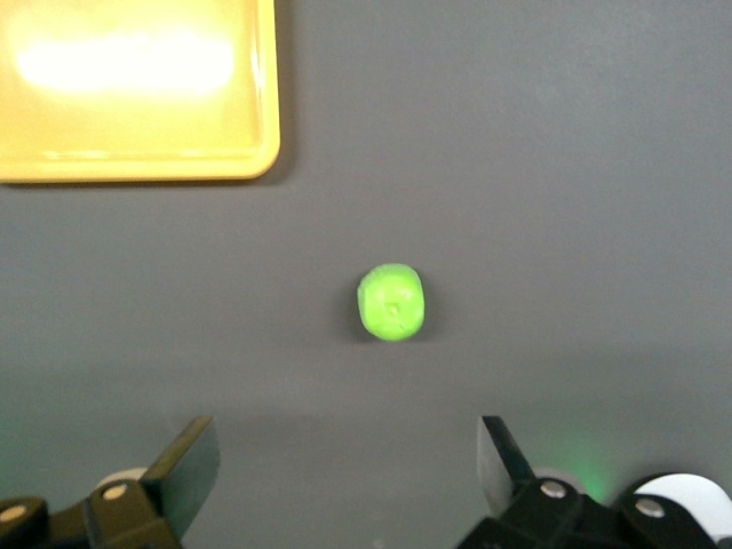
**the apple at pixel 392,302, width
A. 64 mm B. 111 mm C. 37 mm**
A

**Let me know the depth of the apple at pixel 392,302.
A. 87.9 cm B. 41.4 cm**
B

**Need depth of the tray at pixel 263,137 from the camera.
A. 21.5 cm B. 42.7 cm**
B

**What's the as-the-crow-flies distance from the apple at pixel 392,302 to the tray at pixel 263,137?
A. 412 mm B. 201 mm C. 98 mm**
B

